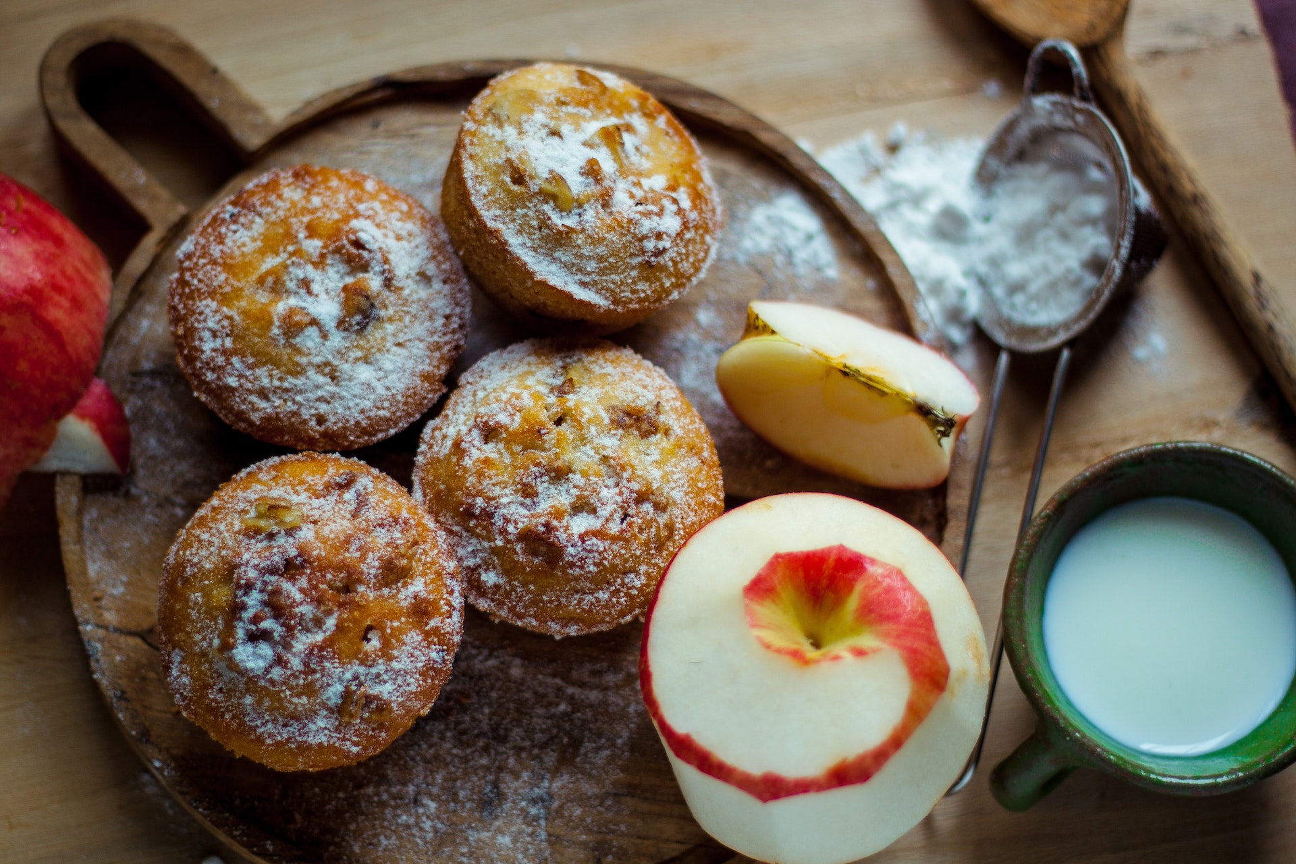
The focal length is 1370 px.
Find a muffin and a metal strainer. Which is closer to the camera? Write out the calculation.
Muffin: pixel (308, 611), depth ≈ 28.6 cm
Metal strainer: pixel (1126, 267), depth ≈ 33.6 cm
Comparison: 28.6 < 33.6
Answer: muffin
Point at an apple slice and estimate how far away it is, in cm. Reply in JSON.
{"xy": [845, 394], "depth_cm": 30.9}
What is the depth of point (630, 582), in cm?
30.3
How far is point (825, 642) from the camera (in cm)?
28.5
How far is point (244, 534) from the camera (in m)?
0.291
